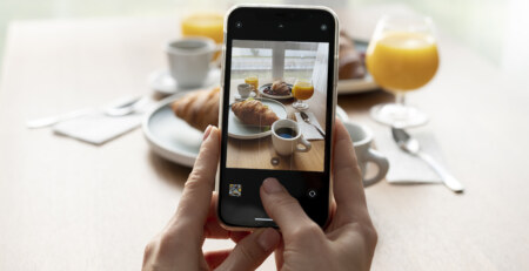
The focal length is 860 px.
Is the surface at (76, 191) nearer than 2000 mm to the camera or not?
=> Yep.
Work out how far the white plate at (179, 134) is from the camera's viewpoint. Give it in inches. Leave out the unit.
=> 45.2
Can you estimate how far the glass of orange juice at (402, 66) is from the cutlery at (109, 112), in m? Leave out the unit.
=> 0.425
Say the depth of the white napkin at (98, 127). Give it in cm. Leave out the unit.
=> 120.1
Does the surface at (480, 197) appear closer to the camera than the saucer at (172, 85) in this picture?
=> Yep.
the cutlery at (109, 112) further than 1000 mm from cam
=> Yep.
